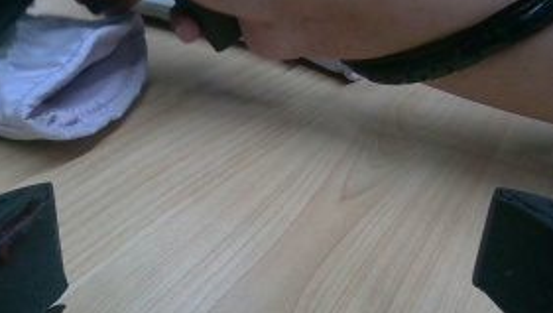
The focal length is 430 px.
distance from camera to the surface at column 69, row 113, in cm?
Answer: Roughly 19.7 centimetres.
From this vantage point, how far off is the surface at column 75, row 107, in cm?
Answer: The surface at column 75, row 107 sits about 20.2 centimetres away.
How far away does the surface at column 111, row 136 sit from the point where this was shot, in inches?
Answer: 8.5 inches from the camera.
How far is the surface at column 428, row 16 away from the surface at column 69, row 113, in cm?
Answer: 16.5 centimetres
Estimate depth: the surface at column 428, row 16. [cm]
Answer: 18.7 centimetres, roughly.
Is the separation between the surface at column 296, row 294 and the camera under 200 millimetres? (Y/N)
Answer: Y
